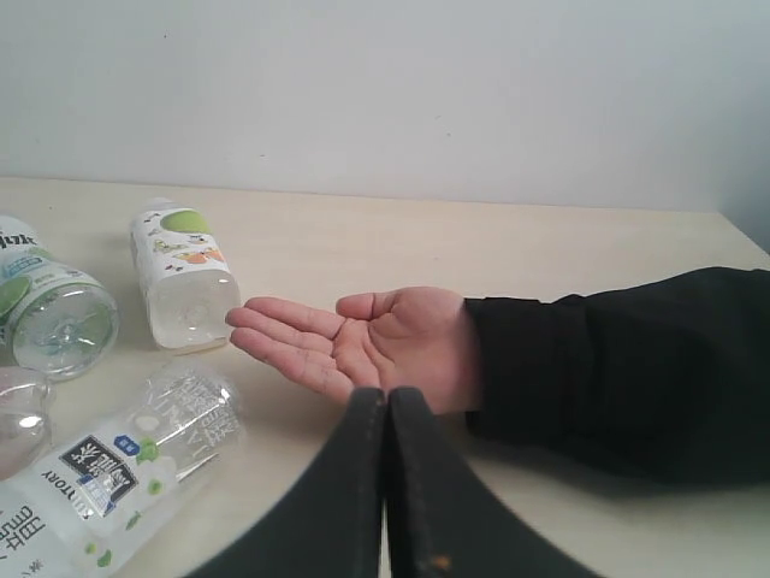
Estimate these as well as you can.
(1) What's the distance from the claw tips to the blue-label bottle @ 110,476 in cm?
Solution: 20.1
(2) State whether the green-label bottle @ 54,319 appears left or right of the gripper.
Solution: left
(3) Forward gap along the approach axis between gripper tips and the green-label bottle @ 54,319 in cm?
Solution: 24.6
(4) am i left of the dark sleeve
Write 1 for yes and 0 for no.
Solution: 1
(5) Check the distance from my fingertips to the white-label bottle @ 181,271. [cm]
Solution: 32.4
(6) How far ahead of your fingertips is the dark sleeve, counting only the way the gripper faces in cm?
Solution: 17.3
